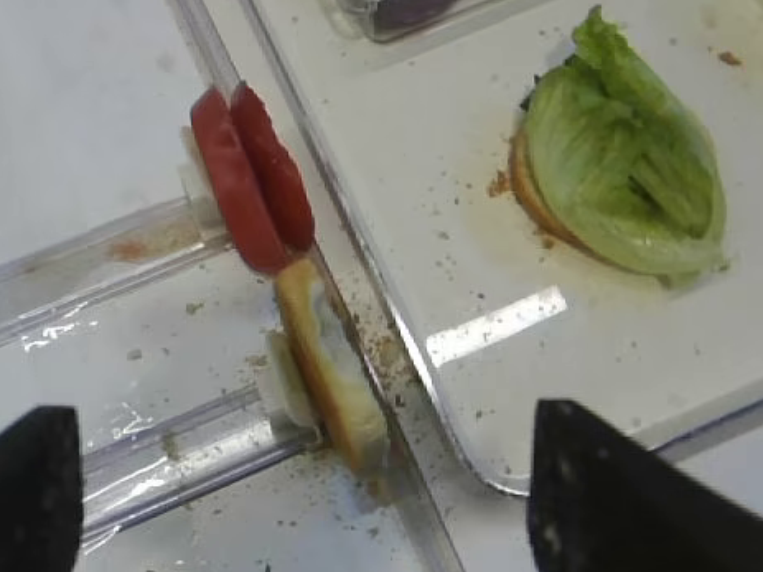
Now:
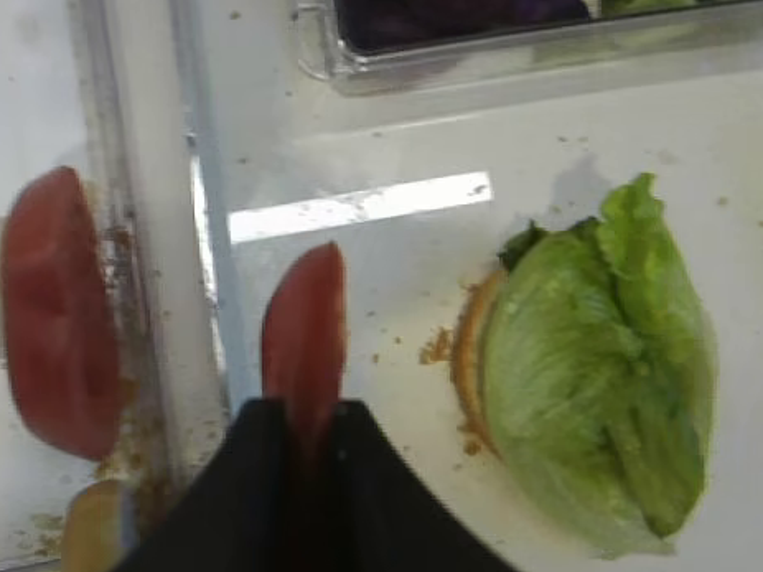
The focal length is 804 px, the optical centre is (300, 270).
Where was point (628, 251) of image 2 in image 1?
[601, 57]
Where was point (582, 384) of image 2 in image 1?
[604, 154]
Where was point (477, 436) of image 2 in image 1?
[548, 234]
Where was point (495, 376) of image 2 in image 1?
[541, 168]
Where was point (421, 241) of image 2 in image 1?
[464, 119]
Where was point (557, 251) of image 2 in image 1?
[554, 75]
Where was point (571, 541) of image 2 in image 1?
[643, 288]
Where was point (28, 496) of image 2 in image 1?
[239, 347]
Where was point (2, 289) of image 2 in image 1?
[204, 151]
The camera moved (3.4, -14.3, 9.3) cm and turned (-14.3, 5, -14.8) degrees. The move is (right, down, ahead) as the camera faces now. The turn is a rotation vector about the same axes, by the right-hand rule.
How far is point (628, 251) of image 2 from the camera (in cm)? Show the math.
Same point in image 1: (601, 57)
Lens distortion: small
Without the rotation = (601, 57) rotated by (14.3, -5, 14.8) degrees = (620, -80)
Disparity in y = -80 - 251 = -331 px
Pixels from centre = -80 - 270 = -350 px
Depth = (focal length · move down - pixels from centre · move ahead) / disparity = (804 · (-14.3) - (-350) · 9.3) / (-331) = (-11497.2 - (-3255)) / (-331) = -8242.2 / (-331) = 24.9 cm
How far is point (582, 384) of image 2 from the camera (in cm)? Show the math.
Same point in image 1: (604, 154)
Lens distortion: small
Without the rotation = (604, 154) rotated by (14.3, -5, 14.8) degrees = (587, 24)
Disparity in y = 24 - 384 = -360 px
Pixels from centre = 24 - 270 = -246 px
Depth = (focal length · move down - pixels from centre · move ahead) / disparity = (804 · (-14.3) - (-246) · 9.3) / (-360) = (-11497.2 - (-2287.8)) / (-360) = -9209.4 / (-360) = 25.6 cm
